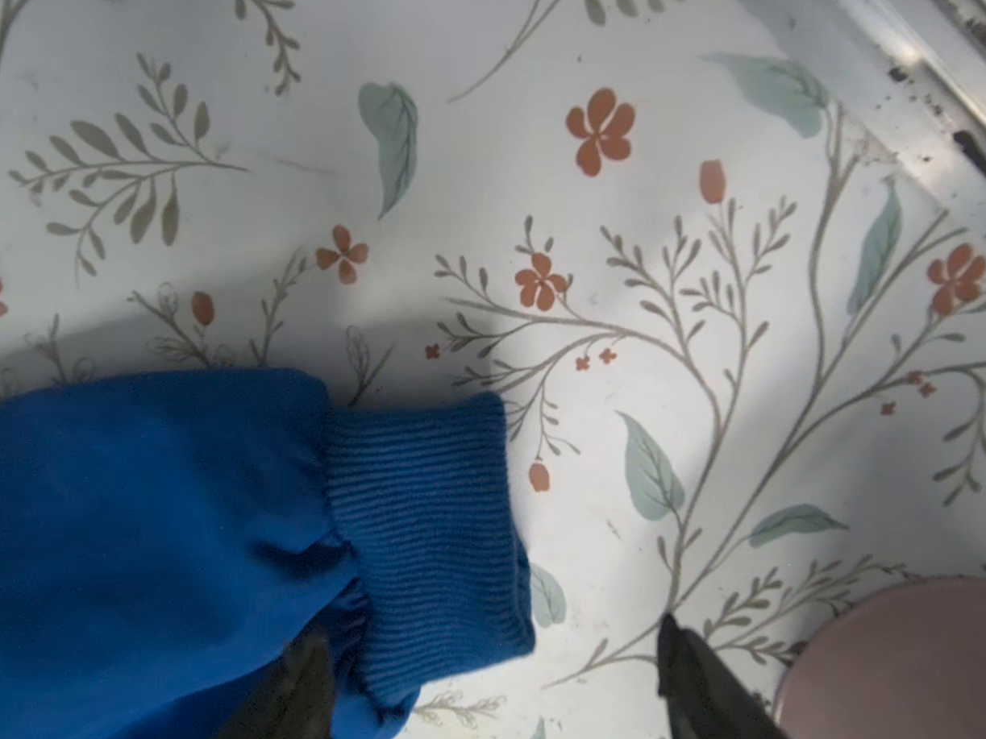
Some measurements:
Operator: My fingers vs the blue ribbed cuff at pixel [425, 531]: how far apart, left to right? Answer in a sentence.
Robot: I need to move sideways to line up with the blue ribbed cuff at pixel [425, 531], and the move is 2.0 cm to the left.
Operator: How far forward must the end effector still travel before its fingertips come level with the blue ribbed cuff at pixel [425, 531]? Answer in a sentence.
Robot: The approach depth from the fingertips to the blue ribbed cuff at pixel [425, 531] is about 3.0 cm.
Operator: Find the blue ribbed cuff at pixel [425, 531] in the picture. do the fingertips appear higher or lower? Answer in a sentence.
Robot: The fingertips are lower in the picture.
